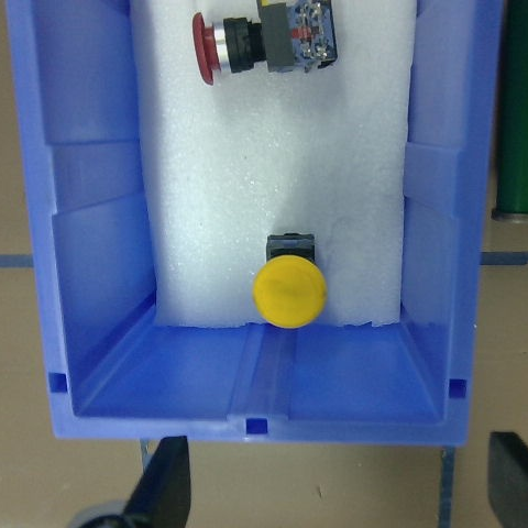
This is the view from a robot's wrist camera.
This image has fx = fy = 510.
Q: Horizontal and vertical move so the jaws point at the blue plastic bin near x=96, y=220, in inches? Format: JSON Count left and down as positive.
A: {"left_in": 4.6, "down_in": -2.7}
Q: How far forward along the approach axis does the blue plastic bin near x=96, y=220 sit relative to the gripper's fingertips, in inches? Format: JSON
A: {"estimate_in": 4.5}
